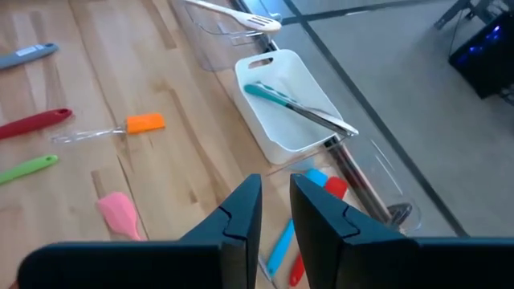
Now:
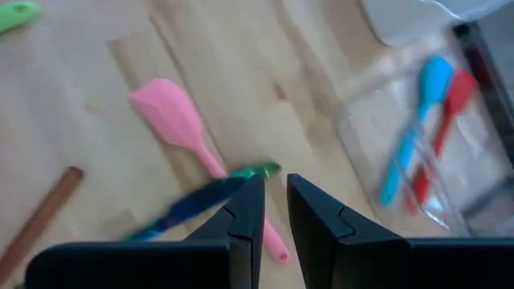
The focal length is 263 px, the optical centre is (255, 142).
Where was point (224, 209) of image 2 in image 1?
on the gripper
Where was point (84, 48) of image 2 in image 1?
[77, 176]
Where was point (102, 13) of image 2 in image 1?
[91, 157]
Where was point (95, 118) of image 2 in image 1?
[73, 215]
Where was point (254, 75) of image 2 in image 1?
[176, 188]
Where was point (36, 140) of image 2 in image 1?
[37, 229]
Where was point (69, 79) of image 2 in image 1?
[64, 194]
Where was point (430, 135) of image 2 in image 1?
hidden
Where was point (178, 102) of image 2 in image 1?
[125, 205]
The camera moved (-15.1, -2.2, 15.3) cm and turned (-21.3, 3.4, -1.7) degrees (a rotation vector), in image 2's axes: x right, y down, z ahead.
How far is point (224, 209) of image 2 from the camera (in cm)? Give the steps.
Match in image 1: it moves with the camera, so can't triangulate
Estimated depth ≈ 7.4 cm
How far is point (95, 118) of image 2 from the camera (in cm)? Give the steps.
Match in image 1: (73, 215)
Lens distortion: small
With the camera's turn undone = (73, 215) rotated by (21.3, -3.4, 1.7) degrees = (54, 111)
Disparity in x = 54 - 95 = -41 px
Pixels from centre = 54 - 255 = -201 px
Depth = (focal length * move right - pixels from centre * move ahead) / disparity = (263 * (-15.1) - (-201) * 15.3) / (-41) = (-3971.3 - (-3075.3)) / (-41) = -896 / (-41) = 21.9 cm
